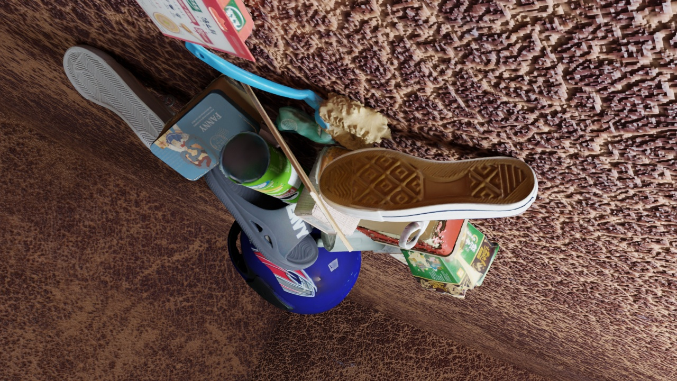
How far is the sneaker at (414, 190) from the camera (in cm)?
56.1
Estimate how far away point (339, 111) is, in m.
0.537
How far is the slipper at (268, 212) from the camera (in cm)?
85.7
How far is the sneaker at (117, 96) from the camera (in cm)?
83.0
